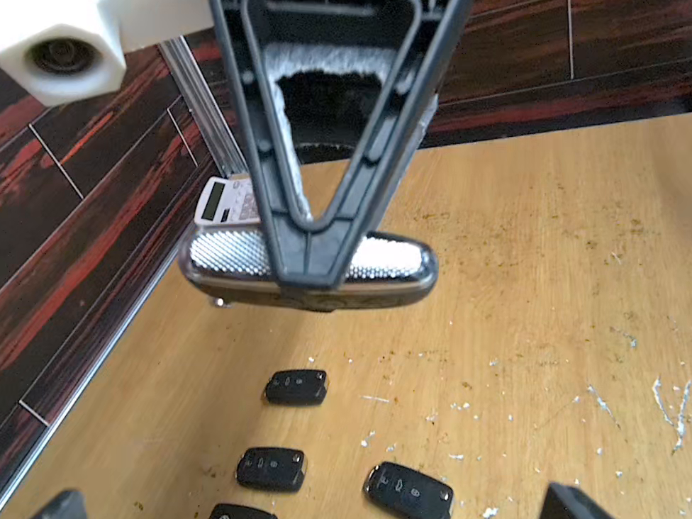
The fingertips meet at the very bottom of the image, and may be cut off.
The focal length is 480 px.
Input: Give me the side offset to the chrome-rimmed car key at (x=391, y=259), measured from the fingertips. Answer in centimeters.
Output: 1.9 cm right to line up with the chrome-rimmed car key at (x=391, y=259).
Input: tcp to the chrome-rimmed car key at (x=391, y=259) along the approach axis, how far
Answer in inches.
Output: 1.4 in along the approach axis.
